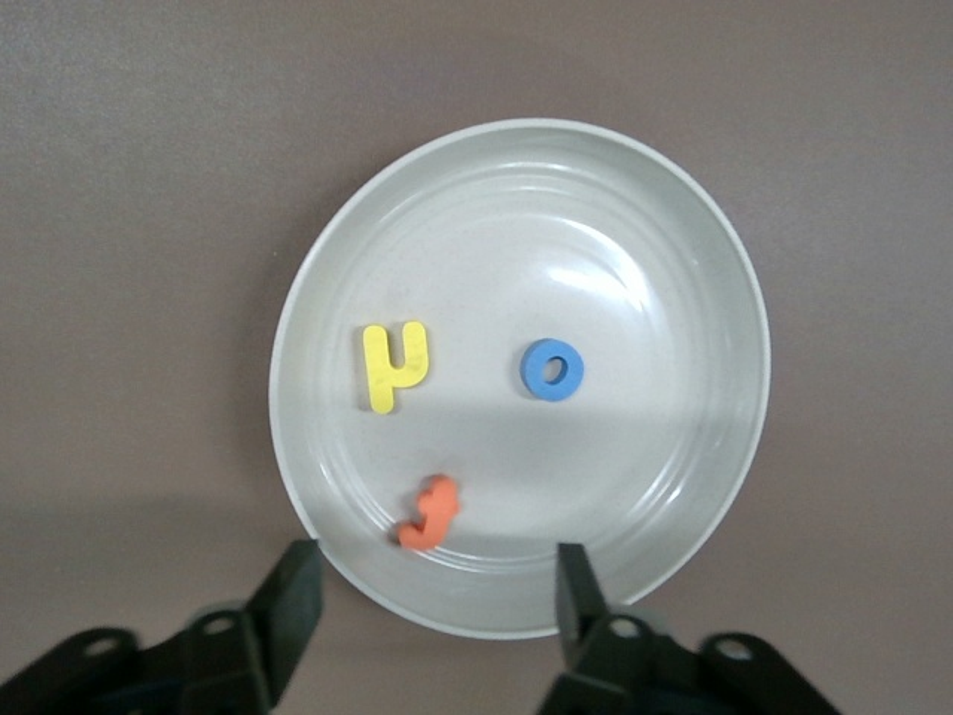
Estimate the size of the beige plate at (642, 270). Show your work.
Physical size ≈ 19.6 cm
Opposite edges: (280, 470), (757, 284)
Size in pixels = √((757 - 280)² + (470 - 284)²) = 512 px
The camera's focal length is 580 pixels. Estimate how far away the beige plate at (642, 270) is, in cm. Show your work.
Distance = focal length × physical size / size in pixels = 580 × 19.6 / 512 = 22.2 cm
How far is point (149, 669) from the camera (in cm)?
10.7
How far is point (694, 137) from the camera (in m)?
0.244
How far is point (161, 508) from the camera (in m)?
0.215
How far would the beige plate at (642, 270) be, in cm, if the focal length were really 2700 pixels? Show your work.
Distance = focal length × physical size / size in pixels = 2700 × 19.6 / 512 = 103.4 cm
